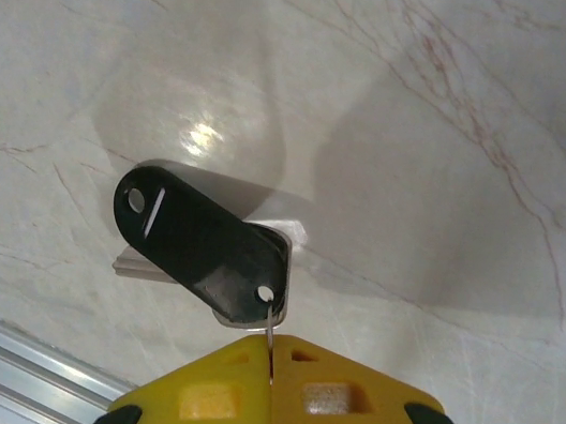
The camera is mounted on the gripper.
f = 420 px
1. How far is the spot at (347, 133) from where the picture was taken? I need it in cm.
8.5 cm
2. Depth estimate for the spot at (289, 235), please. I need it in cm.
10.1 cm
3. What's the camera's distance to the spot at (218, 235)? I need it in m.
0.093 m
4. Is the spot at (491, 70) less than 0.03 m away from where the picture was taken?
no
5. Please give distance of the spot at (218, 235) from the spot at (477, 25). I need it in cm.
6.3 cm
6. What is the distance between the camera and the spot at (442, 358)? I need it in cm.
11.2 cm
